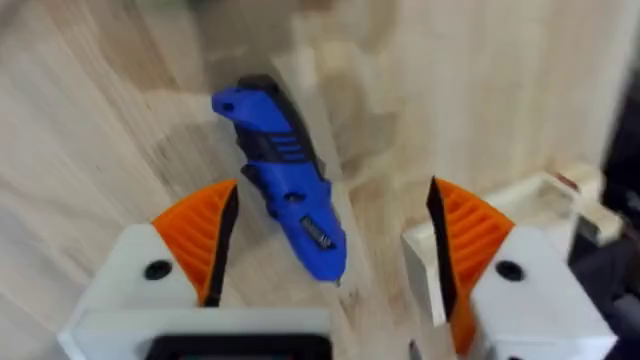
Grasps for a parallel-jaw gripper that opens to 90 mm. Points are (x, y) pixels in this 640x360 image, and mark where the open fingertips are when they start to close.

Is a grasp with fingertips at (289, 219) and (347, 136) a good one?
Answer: No

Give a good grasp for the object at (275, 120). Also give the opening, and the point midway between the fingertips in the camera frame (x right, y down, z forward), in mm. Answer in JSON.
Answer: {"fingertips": [[251, 205], [335, 163]], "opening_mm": 77, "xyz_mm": [-25, 8, 301]}

